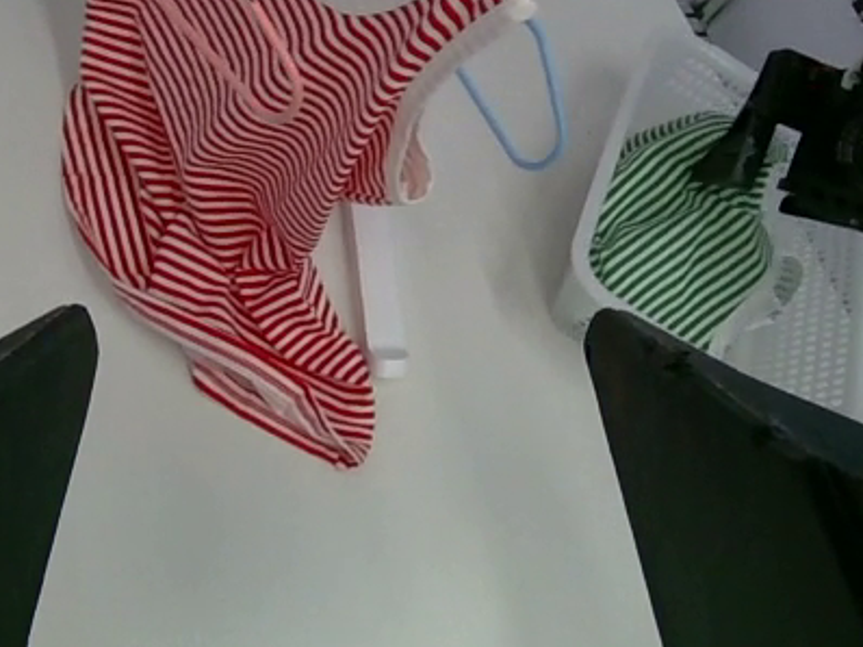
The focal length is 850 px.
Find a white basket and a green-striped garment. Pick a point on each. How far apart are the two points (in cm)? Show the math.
White basket: at (812, 352), depth ≈ 70.8 cm
Green-striped garment: at (681, 248), depth ≈ 65.8 cm
Difference in the image plane ≈ 15.8 cm
Depth difference = 70.8 - 65.8 = 5.0 cm
Total distance = sqrt(difference in the image plane^2 + depth difference^2) = sqrt(15.8^2 + 5.0^2) = 16.6 cm
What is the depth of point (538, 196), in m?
0.775
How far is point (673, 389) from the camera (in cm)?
11.2
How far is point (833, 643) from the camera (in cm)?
7.5
